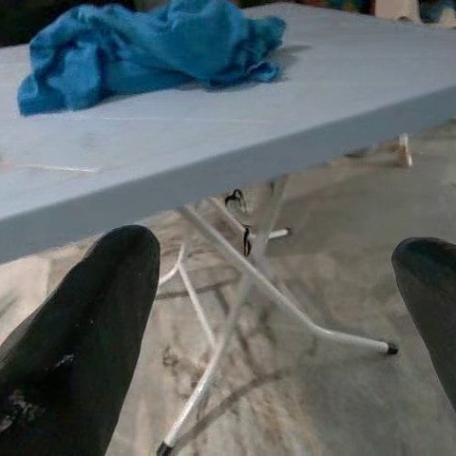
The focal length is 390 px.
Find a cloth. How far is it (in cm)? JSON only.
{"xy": [98, 52], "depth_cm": 44.1}
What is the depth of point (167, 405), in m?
0.921
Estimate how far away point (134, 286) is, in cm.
8.5
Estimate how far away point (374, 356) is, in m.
0.960
